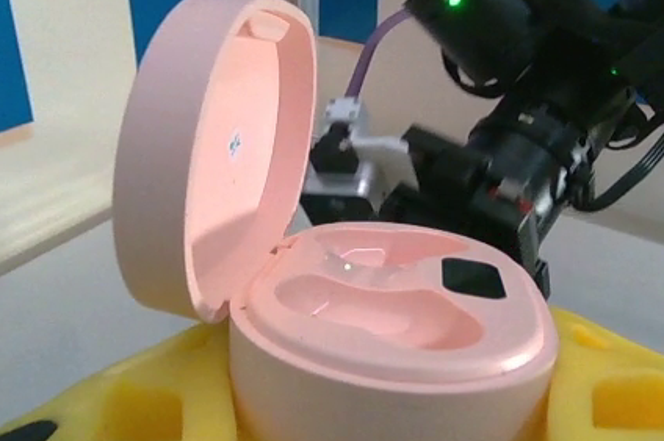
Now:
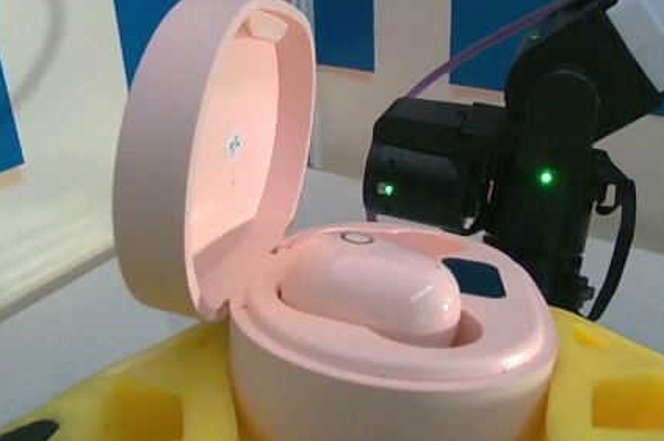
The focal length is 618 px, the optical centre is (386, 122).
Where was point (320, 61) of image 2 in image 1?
[322, 36]
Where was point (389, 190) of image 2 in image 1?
moved
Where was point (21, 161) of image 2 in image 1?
[30, 119]
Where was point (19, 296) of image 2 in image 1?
[24, 248]
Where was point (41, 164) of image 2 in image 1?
[50, 122]
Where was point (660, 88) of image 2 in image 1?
moved
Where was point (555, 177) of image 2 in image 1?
moved
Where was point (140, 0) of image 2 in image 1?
out of view
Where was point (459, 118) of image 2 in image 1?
moved
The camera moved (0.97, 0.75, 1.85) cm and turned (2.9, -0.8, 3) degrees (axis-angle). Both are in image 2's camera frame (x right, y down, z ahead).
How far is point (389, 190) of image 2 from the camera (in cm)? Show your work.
In image 1: it moved, so can't triangulate
Depth ≈ 34.3 cm
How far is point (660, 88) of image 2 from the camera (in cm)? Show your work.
In image 1: it moved, so can't triangulate
Depth ≈ 28.1 cm
